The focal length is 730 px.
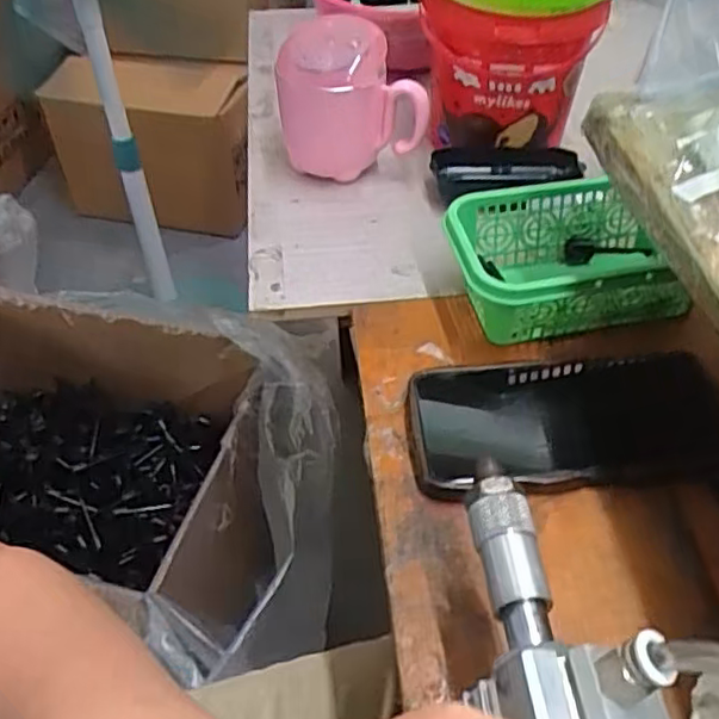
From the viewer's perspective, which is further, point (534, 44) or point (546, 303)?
point (534, 44)

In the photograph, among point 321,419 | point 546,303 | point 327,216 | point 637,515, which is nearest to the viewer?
point 637,515

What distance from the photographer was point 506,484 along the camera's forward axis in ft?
0.92

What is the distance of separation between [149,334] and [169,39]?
509 millimetres

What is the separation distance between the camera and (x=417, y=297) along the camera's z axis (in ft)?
1.54

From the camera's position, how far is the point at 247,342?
0.81m

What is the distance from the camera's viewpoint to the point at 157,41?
3.606 feet

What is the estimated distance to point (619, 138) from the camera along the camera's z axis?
13.61 inches

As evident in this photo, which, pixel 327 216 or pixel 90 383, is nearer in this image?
pixel 327 216

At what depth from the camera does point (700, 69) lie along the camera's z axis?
0.42m

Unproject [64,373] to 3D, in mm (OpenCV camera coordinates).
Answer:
(-367, 17, 934)

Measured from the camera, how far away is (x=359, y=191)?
1.794 feet

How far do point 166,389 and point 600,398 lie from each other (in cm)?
63.7

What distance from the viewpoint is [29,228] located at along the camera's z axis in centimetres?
105.4

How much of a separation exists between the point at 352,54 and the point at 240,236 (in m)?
1.24

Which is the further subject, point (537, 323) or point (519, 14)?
point (519, 14)

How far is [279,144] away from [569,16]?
24.4cm

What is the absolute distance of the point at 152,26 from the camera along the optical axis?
106.4 centimetres

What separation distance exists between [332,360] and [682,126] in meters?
1.19

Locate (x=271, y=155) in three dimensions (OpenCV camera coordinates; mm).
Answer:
(-72, -167, 593)

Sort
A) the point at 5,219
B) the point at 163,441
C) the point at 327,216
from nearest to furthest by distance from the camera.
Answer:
the point at 327,216, the point at 163,441, the point at 5,219

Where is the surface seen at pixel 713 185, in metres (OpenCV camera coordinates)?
(0.148, -0.073, 0.295)

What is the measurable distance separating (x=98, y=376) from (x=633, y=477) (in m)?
0.73
